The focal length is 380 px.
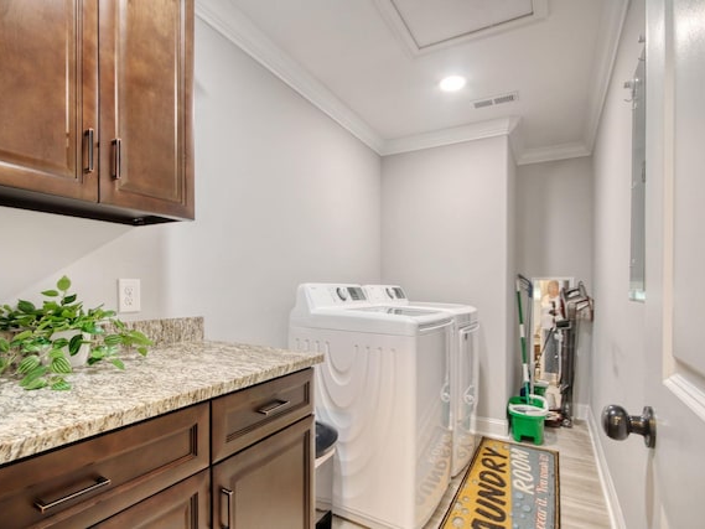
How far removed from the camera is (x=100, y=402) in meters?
0.79

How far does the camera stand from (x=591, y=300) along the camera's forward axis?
3.26 m

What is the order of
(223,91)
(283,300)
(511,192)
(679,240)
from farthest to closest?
(511,192)
(283,300)
(223,91)
(679,240)

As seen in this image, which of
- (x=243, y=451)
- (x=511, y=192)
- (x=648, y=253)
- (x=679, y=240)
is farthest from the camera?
(x=511, y=192)

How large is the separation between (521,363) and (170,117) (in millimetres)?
3424

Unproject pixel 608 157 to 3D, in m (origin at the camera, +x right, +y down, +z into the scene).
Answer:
(1.44, -0.60, 2.15)

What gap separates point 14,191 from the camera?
0.94 meters

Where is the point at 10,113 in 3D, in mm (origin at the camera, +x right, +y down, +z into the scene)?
(-782, -345, 868)

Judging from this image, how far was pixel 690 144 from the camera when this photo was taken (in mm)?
485

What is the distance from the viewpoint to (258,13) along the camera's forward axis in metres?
1.77

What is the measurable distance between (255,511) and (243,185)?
1395mm

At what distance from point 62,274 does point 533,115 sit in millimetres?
3000

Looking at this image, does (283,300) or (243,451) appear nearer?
(243,451)

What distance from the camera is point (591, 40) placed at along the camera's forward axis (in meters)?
1.94

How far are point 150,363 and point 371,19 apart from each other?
1.74m

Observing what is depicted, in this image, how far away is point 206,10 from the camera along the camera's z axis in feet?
5.50

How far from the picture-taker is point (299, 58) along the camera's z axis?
2.14m

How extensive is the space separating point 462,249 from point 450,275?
0.23 metres

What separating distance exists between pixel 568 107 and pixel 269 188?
217 centimetres

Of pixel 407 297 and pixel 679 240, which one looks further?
pixel 407 297

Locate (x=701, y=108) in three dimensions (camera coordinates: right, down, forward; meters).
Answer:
(0.41, -0.18, 0.45)

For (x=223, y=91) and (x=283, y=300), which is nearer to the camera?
(x=223, y=91)

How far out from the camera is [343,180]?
111 inches
